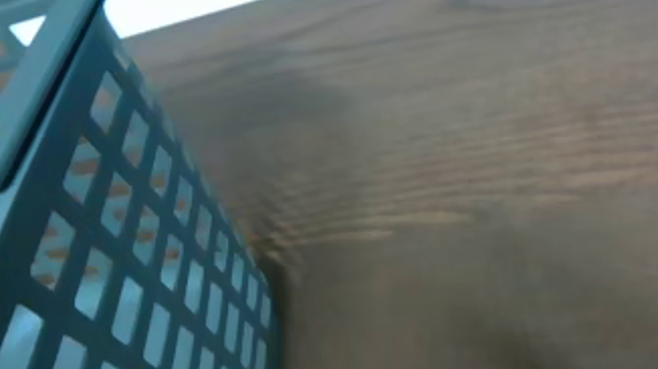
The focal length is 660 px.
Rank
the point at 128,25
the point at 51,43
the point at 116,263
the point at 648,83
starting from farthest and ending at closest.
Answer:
the point at 128,25
the point at 648,83
the point at 116,263
the point at 51,43

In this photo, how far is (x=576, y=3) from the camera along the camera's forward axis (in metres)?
0.56

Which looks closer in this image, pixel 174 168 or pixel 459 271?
pixel 174 168

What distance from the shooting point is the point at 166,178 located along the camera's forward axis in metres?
0.33

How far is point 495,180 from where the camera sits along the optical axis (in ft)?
1.57

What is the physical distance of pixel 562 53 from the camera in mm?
529

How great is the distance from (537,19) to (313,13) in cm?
24.3

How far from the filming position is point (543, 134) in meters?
0.49

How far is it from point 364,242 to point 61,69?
0.30 meters

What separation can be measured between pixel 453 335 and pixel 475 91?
0.22 meters

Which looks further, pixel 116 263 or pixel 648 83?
pixel 648 83

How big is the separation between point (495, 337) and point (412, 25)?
0.33 meters

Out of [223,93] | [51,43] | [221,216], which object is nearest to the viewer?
[51,43]

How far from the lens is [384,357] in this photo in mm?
429

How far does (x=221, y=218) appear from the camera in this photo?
0.38 m

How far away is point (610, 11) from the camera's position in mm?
537

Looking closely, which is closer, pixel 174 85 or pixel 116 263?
pixel 116 263

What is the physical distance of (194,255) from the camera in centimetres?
34.3

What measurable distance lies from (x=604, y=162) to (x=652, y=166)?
33 mm

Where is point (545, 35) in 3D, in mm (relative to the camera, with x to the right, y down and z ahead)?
(188, -130, 550)

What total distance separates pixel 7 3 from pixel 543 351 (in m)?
0.35

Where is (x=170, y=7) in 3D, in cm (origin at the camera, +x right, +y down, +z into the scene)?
(-18.0, -20.5, 77.9)

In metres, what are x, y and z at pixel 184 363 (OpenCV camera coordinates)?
(-0.065, 0.083, 0.313)
